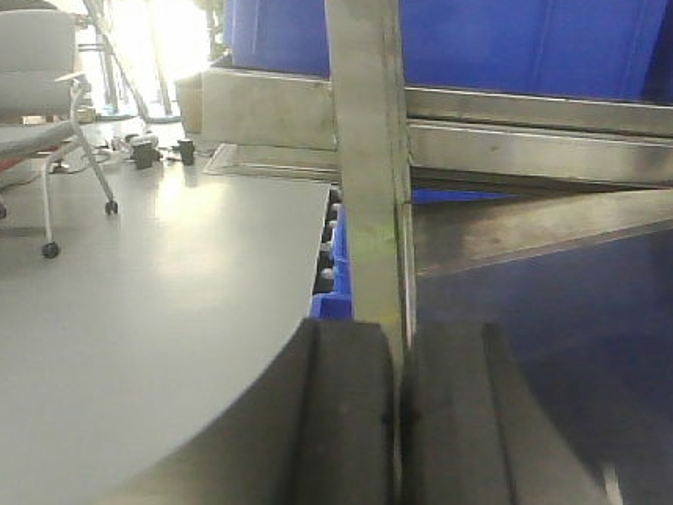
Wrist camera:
(1) the depth at the spot at [331, 355], in mm?
Solution: 103
(2) Distance to the spot at [68, 432] exceeds distance to the spot at [609, 475] by how much, in mm?
Solution: 1383
(3) Along the viewing direction, how far away is the spot at [3, 345], in mm?
Solution: 2137
(4) how far is the spot at [648, 129] from the spot at [68, 432] in real life
In mm, please.
Solution: 1399
(5) I want to know how far the spot at [648, 129] is from the camera. In mm, please.
Solution: 728
(6) I'm trying to figure out if the spot at [626, 334] or the spot at [262, 306] is closer to the camera. Which?
Solution: spot at [626, 334]
(7) Not the pixel distance, the real one: how far is the spot at [331, 355] from the spot at [626, 334], in mm?
Solution: 381
